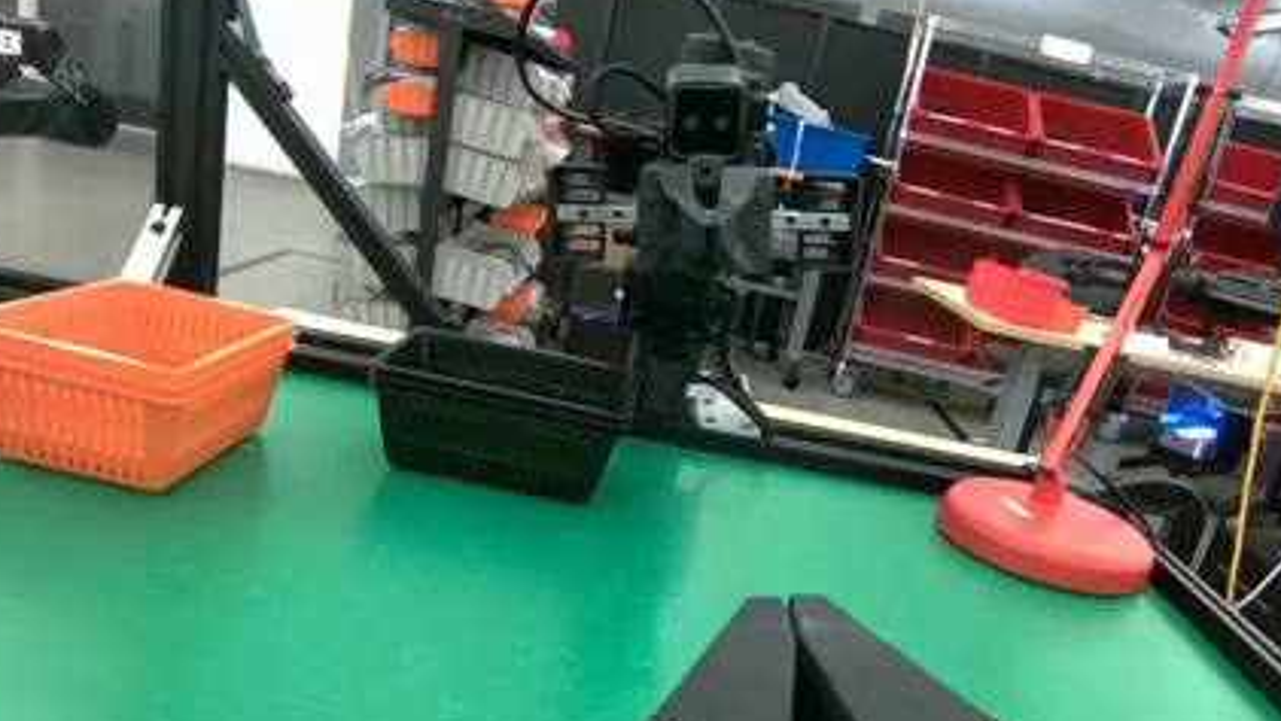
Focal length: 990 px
Query: the black basket seen at (503,415), width
Result: approximately 13.6 cm
Query: Please estimate how far the black basket seen at (503,415) lies from the red-orange basket seen at (123,369).
Result: approximately 19.1 cm
